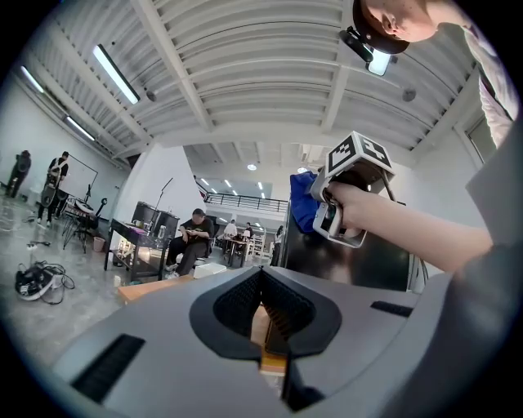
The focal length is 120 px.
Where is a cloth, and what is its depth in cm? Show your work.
Pixel: (304, 206)
Endpoints: (303, 173), (306, 233)
Apparent size = sqrt((306 - 303)**2 + (233 - 173)**2) = 60 px
True size ~ 14.9 cm
Distance from the camera = focal length * true size / apparent size = 120 * 14.9 / 60 = 29.8 cm
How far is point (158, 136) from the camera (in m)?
2.159
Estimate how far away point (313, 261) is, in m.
0.272
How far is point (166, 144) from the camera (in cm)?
218.7
